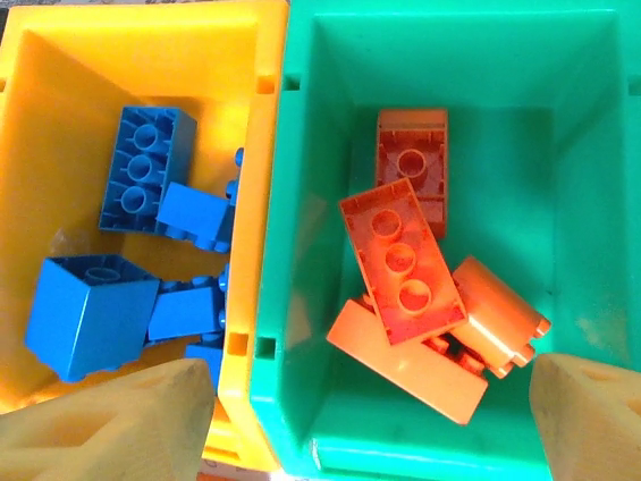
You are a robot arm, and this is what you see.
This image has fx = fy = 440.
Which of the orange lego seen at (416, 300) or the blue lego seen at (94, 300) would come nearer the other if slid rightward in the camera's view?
The blue lego.
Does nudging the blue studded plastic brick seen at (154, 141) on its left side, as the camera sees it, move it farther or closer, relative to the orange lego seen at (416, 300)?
Closer.
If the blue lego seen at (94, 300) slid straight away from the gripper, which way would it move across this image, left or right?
Left.
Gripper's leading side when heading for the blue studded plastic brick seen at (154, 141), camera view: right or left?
Left.
